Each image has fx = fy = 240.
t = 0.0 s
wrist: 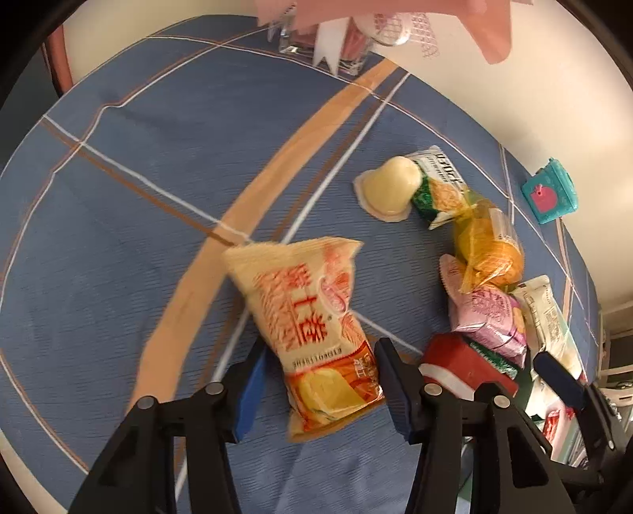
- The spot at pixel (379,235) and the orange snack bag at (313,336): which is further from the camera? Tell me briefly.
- Looks like the spot at pixel (379,235).
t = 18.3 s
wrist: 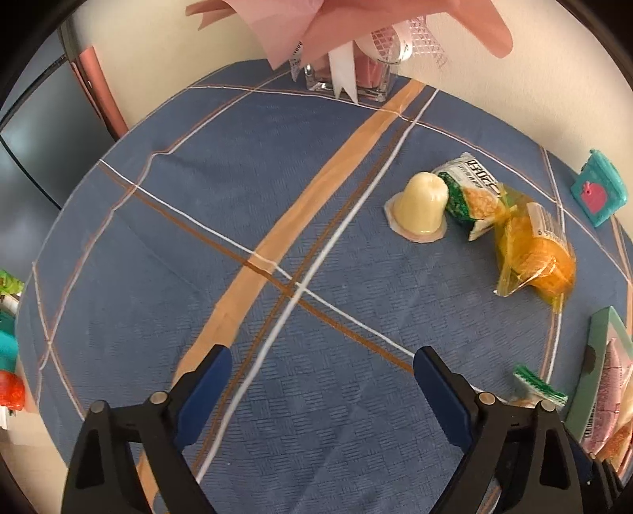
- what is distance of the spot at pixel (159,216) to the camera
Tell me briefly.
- About 179 mm.
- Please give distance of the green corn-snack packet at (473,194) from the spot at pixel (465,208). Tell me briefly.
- About 13 mm.
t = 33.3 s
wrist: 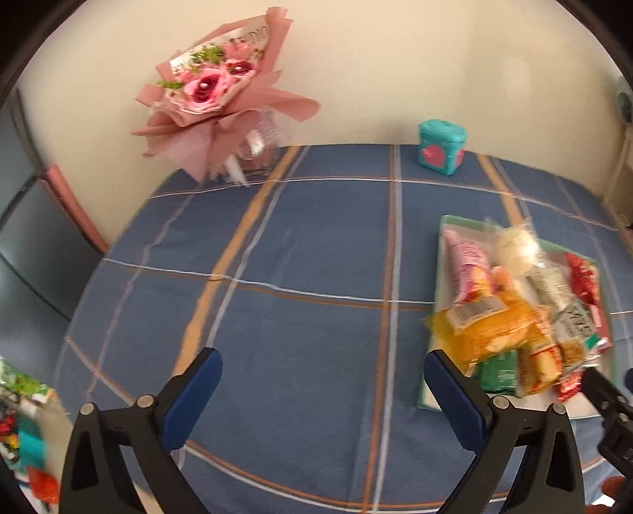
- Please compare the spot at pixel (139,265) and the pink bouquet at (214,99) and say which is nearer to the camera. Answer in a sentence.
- The pink bouquet at (214,99) is the nearer one.
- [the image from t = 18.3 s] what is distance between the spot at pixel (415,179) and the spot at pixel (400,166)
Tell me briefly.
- About 58 mm apart.
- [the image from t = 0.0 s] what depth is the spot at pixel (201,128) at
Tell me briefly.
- 149 mm.
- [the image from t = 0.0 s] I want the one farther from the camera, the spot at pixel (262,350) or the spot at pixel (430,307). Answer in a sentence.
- The spot at pixel (430,307) is the more distant one.
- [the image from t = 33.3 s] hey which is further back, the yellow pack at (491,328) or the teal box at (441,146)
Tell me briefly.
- Farther: the teal box
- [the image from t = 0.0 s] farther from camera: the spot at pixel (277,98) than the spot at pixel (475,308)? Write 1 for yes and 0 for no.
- 1
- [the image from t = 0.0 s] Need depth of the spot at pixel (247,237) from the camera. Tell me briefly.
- Maybe 139 mm.
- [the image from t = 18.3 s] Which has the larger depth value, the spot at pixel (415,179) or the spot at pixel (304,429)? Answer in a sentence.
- That would be the spot at pixel (415,179).
